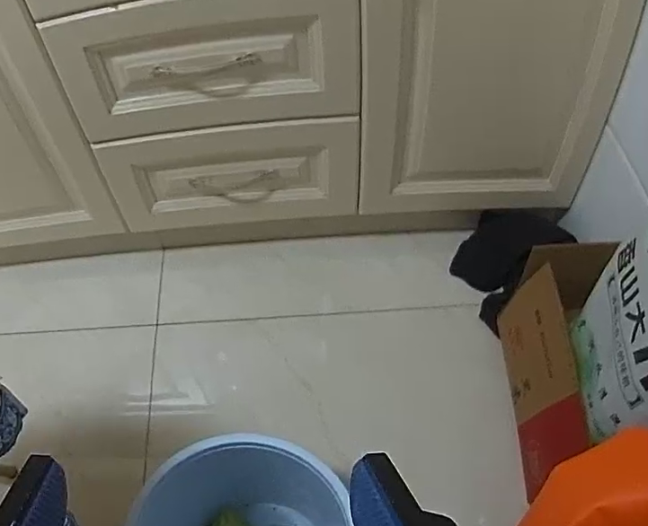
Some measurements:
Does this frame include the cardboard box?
Yes.
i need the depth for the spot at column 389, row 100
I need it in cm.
Around 76.6 cm.
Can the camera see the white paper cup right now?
No.
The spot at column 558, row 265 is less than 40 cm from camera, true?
No.
